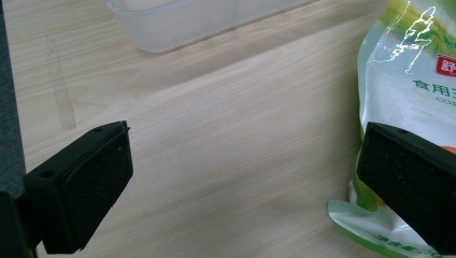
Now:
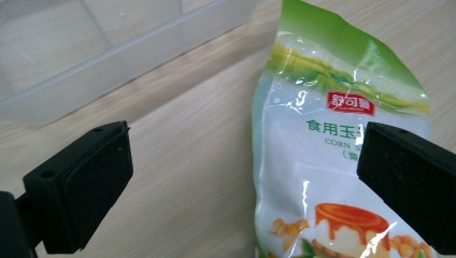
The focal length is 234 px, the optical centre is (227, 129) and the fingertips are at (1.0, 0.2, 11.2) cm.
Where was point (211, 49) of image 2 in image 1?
[309, 11]
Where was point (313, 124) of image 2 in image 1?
[420, 83]
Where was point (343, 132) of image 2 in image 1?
[455, 94]
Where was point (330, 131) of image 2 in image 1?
[441, 92]
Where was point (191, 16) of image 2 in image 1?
out of view
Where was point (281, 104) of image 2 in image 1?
[387, 60]
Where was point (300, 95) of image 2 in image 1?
[409, 52]
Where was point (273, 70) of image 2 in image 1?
[385, 24]
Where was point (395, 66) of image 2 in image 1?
out of view
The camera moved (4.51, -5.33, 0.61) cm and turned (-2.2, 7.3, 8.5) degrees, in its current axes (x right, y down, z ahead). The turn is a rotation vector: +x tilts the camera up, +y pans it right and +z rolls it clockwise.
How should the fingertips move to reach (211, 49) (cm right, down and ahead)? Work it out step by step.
Match in image 1: (309, 11)
Lens distortion: small
With the camera's turn undone = (309, 11) rotated by (2.2, -7.3, -8.5) degrees = (260, -5)
Shift in y = -5 − 49 = -54 px
Pixels from centre = -5 − 129 = -134 px
Depth = (focal length × move down − pixels from centre × move ahead) / shift = (234 × (-5.33) − (-134) × 0.61) / (-54) = (-1247.22 − (-81.74)) / (-54) = -1165.48 / (-54) = 21.6 cm
Right of the camera = (x − centre x) × depth / focal length = (211 − 227) × 21.6 / 234 = -1.5 cm
Down from the camera = (y − centre y) × depth / focal length = (49 − 129) × 21.6 / 234 = -7.4 cm
Offset = (right, down, depth) − fingertips = (-1.5, -7.4, 21.6) − (1.0, 0.2, 11.2) = (-2.5, -7.6, 10.4) cm
Would the fingertips close on that exact spot? no
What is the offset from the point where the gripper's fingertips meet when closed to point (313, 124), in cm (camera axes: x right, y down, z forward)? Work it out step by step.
Match in image 1: (420, 83)
Lens distortion: small
With the camera's turn undone = (420, 83) rotated by (2.2, -7.3, -8.5) degrees = (368, 54)
Shift in y = 54 − 124 = -70 px
Pixels from centre = 54 − 129 = -75 px
Depth = (focal length × move down − pixels from centre × move ahead) / shift = (234 × (-5.33) − (-75) × 0.61) / (-70) = (-1247.22 − (-45.75)) / (-70) = -1201.47 / (-70) = 17.2 cm
Right of the camera = (x − centre x) × depth / focal length = (313 − 227) × 17.2 / 234 = 6.3 cm
Down from the camera = (y − centre y) × depth / focal length = (124 − 129) × 17.2 / 234 = -0.4 cm
Offset = (right, down, depth) − fingertips = (6.3, -0.4, 17.2) − (1.0, 0.2, 11.2) = (5.3, -0.6, 6.0) cm
Would the fingertips close on that exact spot? no
